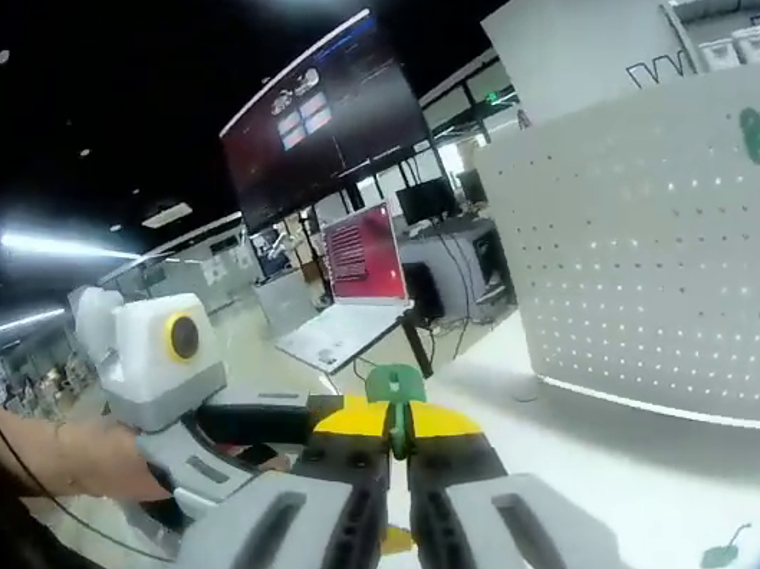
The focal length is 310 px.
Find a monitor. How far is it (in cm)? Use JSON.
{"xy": [339, 108], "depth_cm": 58.7}
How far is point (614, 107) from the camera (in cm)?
20.1
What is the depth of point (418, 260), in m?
2.80
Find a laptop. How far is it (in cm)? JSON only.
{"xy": [362, 250], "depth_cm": 77.1}
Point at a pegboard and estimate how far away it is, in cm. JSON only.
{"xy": [652, 265], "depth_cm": 22.5}
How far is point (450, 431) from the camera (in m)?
0.08
